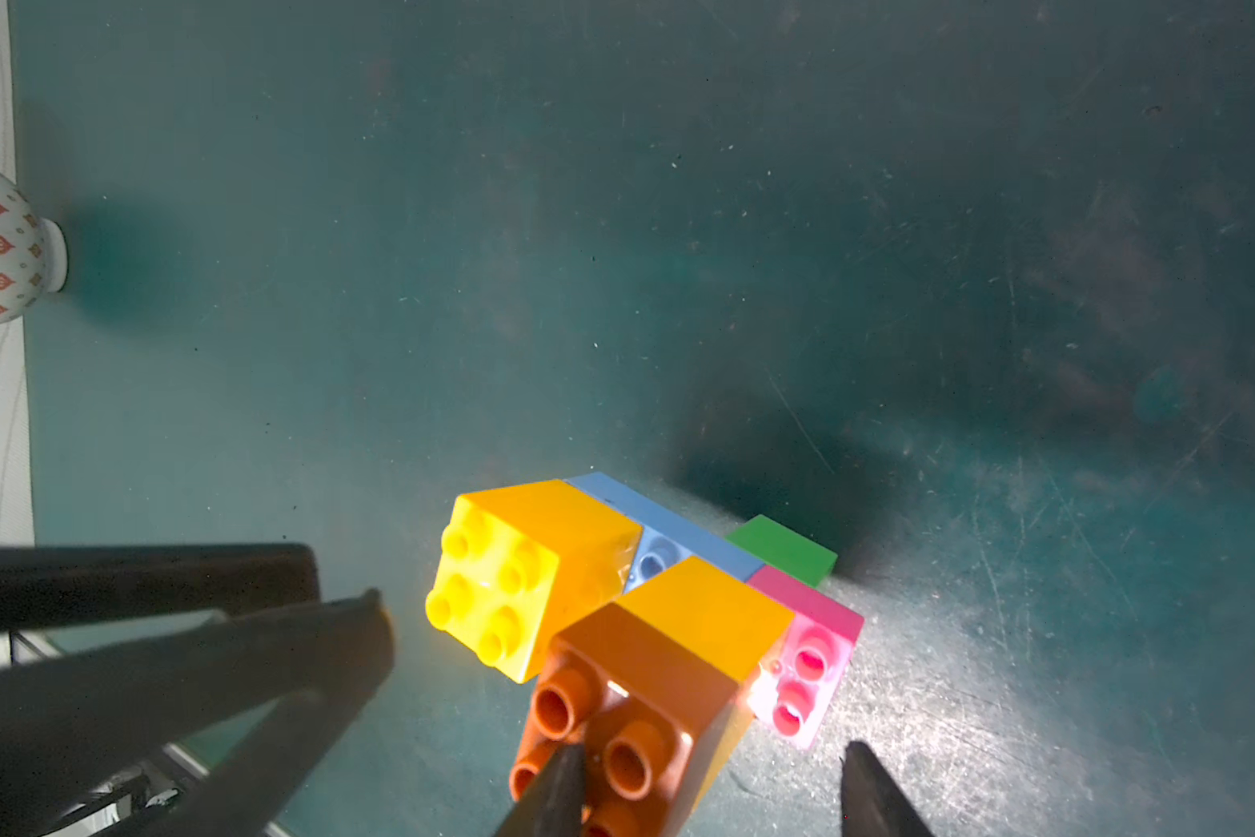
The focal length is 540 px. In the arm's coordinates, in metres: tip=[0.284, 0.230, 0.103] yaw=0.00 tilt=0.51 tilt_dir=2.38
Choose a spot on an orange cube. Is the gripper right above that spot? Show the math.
Orange cube: at (651, 666)
Where the gripper would land: (699, 781)
Error right in the picture ≈ -0.007 m
Error up in the picture ≈ 0.021 m
Picture right, in the arm's axes = (cos(yaw), sin(yaw)) = (cos(0.00), sin(0.00)) = (1.000, 0.000)
Picture up, in the arm's axes = (-sin(yaw), cos(yaw)) = (0.000, 1.000)
Move = error right × picture right + error up × picture up = -0.007 × (1.000, 0.000) + 0.021 × (0.000, 1.000) = (-0.007, 0.021) m
Goal = tip + move = (0.284, 0.230) + (-0.007, 0.021) = (0.277, 0.251) m
Length of the move = √((-0.007)² + 0.021²) = 0.022 m
Lined up (within 0.02 m)? 0.022 ≥ 0.02, so no
